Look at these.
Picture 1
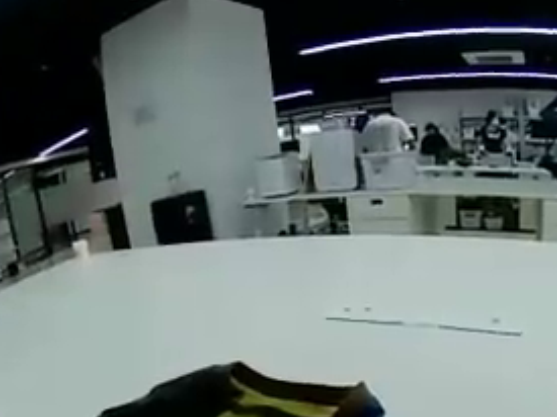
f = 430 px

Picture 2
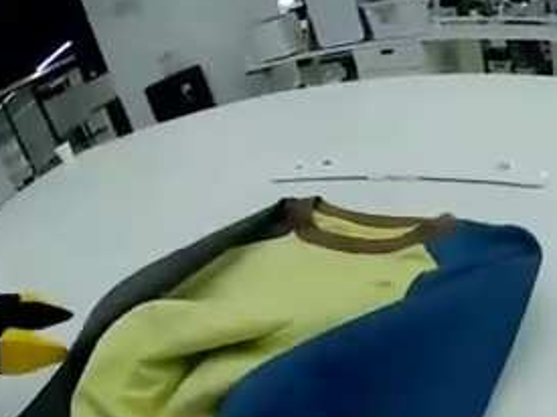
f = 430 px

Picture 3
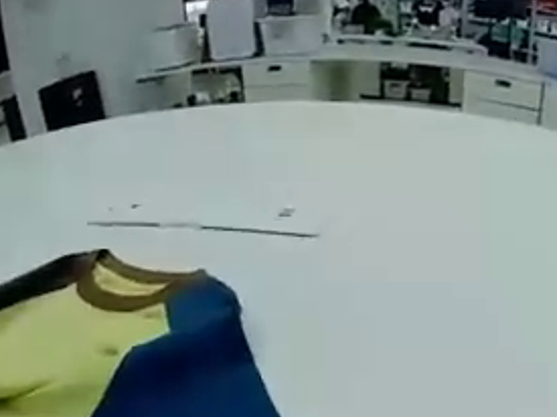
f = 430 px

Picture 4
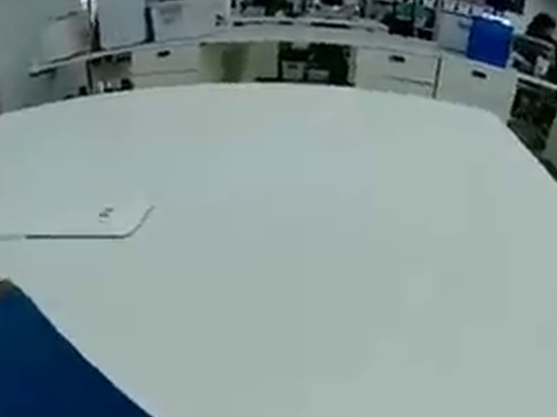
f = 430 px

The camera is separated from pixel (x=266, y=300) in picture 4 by 0.3 m.
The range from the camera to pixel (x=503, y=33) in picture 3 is 4.7 m.
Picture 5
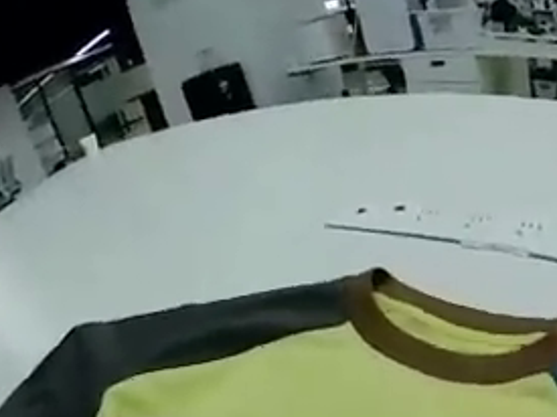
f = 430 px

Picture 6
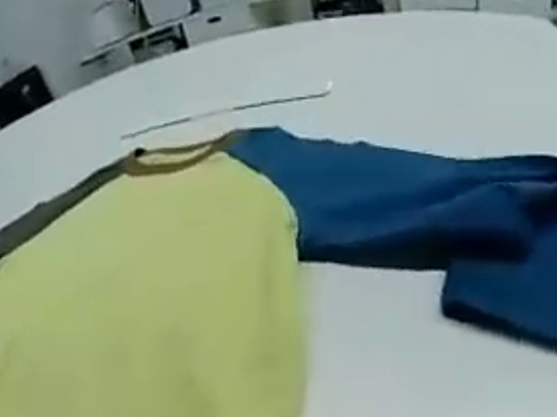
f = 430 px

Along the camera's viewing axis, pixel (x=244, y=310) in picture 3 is 0.3 m out.
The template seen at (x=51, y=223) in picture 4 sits 0.4 m from the camera.
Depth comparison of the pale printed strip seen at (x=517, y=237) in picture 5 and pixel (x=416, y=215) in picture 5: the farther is pixel (x=416, y=215) in picture 5.
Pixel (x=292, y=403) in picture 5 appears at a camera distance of 0.2 m.
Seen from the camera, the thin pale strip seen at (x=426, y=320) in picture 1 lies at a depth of 0.6 m.
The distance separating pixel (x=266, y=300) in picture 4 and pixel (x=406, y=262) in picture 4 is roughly 0.1 m.
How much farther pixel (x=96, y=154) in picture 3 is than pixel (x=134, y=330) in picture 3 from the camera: 0.5 m.
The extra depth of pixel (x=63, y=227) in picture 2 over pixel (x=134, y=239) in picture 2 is 0.2 m.
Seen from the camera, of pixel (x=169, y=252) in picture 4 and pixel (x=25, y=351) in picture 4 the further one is pixel (x=169, y=252) in picture 4.
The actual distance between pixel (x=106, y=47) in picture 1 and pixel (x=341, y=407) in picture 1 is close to 3.6 m.
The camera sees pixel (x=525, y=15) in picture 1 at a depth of 4.1 m.
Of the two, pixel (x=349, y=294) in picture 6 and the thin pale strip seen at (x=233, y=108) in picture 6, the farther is the thin pale strip seen at (x=233, y=108) in picture 6.
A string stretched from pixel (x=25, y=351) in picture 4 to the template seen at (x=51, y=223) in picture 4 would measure 0.2 m.
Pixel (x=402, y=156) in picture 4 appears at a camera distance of 0.5 m.
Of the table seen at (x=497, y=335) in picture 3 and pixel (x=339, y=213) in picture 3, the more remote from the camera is pixel (x=339, y=213) in picture 3.
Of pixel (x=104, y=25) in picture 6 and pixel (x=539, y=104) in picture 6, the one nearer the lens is pixel (x=539, y=104) in picture 6.
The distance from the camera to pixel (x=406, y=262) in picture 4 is 0.3 m.
